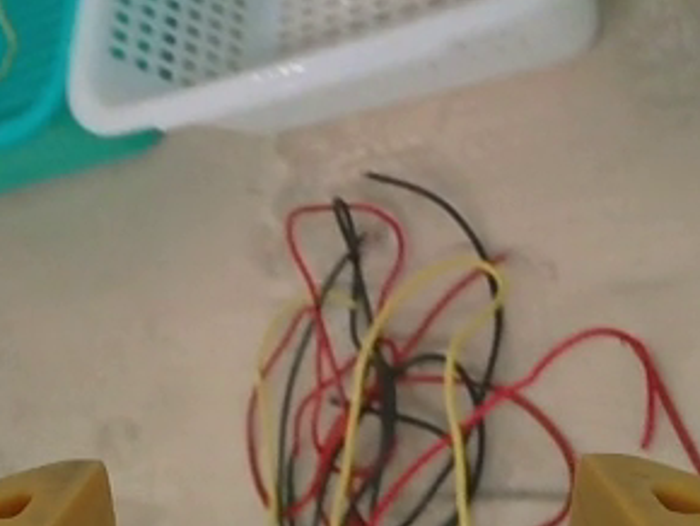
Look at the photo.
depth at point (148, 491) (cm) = 49.3
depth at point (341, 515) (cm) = 41.4
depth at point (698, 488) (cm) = 8.6
